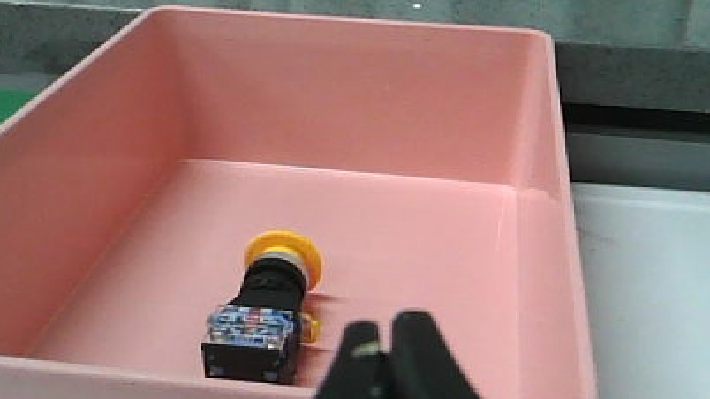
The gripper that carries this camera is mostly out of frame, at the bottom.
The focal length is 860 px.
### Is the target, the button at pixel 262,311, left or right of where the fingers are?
Left.

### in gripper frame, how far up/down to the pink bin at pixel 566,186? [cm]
Down 5.8 centimetres.

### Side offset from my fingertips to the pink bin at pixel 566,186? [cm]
Right 6.7 centimetres.

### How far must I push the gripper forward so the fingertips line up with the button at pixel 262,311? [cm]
About 21.1 centimetres.

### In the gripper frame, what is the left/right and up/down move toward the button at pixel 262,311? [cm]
Left 5.2 centimetres, down 11.7 centimetres.

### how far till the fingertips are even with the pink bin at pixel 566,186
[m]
About 0.202 metres.

